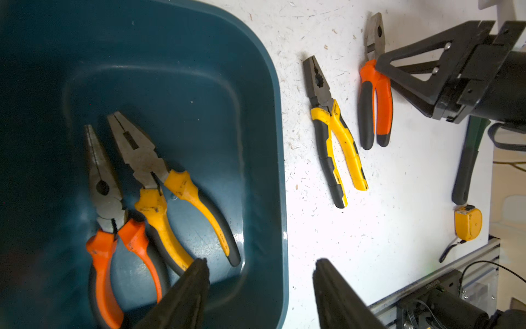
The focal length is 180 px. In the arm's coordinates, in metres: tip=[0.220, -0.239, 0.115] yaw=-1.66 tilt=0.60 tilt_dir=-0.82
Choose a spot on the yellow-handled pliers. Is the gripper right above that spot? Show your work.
Yellow-handled pliers: pixel (136, 146)
Spot straight below the gripper: (223, 217)
Error right in the image ≈ -0.069 m
Error up in the image ≈ 0.062 m
Image right, in the arm's axes = (cos(yaw), sin(yaw)) = (cos(-1.66), sin(-1.66)) = (-0.089, -0.996)
Image up, in the arm's axes = (-sin(yaw), cos(yaw)) = (0.996, -0.089)
Move = error right · image right + error up · image up = -0.069 · (-0.089, -0.996) + 0.062 · (0.996, -0.089) = (0.068, 0.063) m
Target = tip + move = (0.220, -0.239) + (0.068, 0.063) = (0.288, -0.176) m
Length of the move = √(0.068² + 0.063²) = 0.093 m
Lined up (within 0.02 m)? 0.093 ≥ 0.02, so no
